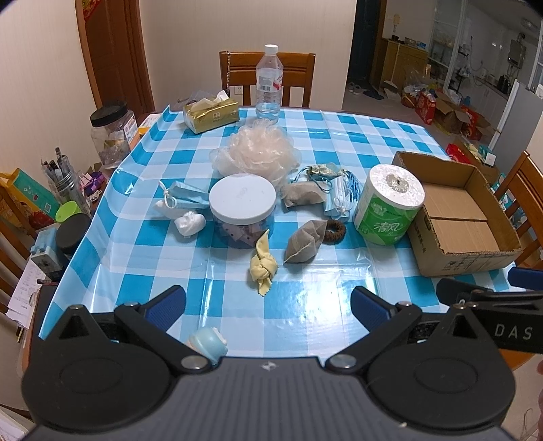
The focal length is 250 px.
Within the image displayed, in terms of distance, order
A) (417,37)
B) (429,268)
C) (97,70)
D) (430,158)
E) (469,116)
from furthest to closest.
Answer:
(417,37) > (469,116) > (97,70) > (430,158) > (429,268)

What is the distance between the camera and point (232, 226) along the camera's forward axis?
13.82 inches

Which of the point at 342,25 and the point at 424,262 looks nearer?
the point at 424,262

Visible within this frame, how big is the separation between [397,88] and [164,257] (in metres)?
4.095

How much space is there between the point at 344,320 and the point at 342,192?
0.717ft

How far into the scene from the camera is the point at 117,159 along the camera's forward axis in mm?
507

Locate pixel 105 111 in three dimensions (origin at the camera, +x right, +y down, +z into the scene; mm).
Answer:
(-368, -261, 437)

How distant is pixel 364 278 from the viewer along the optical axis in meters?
0.360

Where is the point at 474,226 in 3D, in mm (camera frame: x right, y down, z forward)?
(447, -2, 415)

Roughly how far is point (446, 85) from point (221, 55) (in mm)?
3760

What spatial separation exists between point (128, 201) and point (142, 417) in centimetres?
49.4

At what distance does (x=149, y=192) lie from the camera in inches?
18.58

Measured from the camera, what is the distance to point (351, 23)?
151.6cm

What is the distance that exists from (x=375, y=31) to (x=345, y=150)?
3934mm

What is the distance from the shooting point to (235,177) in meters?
0.393

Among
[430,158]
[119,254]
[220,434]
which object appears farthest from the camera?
[430,158]

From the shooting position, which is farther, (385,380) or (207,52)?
(207,52)

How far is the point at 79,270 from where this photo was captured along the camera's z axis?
0.280 meters

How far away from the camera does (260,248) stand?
14.66 inches

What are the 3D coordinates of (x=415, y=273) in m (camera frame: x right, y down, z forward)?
(0.243, 0.076, 0.363)

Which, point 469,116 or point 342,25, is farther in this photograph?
point 469,116

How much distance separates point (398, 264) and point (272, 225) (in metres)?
0.219

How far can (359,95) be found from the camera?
299.5 cm
